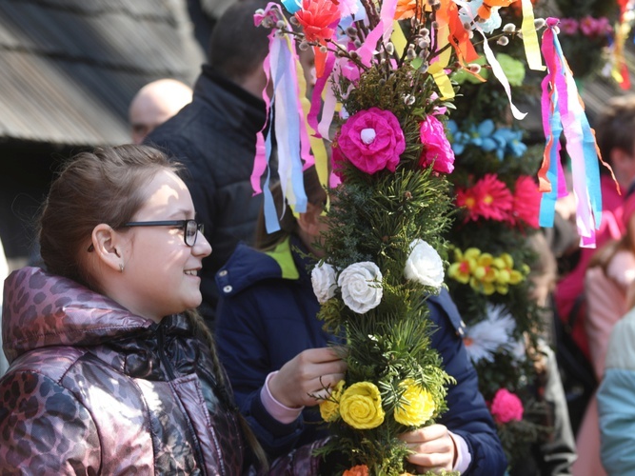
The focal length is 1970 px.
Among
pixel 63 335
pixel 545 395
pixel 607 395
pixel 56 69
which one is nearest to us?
pixel 63 335

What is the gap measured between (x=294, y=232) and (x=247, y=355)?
55cm

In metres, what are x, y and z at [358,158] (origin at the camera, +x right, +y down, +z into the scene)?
(0.10, -0.19, 4.77)

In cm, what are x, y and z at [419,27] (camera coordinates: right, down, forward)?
(25, -52, 483)

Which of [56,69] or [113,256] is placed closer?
[113,256]

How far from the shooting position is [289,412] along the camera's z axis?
17.3 feet

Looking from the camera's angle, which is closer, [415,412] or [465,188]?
[415,412]

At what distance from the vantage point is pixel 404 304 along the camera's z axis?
4.81m

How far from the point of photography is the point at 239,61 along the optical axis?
8.01 metres

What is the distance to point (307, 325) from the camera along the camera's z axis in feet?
19.7

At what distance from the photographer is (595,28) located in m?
10.0

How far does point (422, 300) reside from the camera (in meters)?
4.96

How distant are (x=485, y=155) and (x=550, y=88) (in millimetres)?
2822

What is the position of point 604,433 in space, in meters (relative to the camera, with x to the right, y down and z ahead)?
(1.04, 0.71, 7.17)

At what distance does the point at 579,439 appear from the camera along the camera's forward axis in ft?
30.3

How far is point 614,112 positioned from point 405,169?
623 centimetres

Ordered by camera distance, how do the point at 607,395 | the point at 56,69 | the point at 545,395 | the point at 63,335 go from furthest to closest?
the point at 56,69
the point at 545,395
the point at 607,395
the point at 63,335

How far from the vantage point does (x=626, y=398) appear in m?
7.07

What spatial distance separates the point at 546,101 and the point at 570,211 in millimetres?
6851

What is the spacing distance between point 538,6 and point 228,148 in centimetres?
143

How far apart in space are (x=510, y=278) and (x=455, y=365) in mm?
1894

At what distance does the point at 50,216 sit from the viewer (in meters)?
5.15

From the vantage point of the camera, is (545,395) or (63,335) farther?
(545,395)
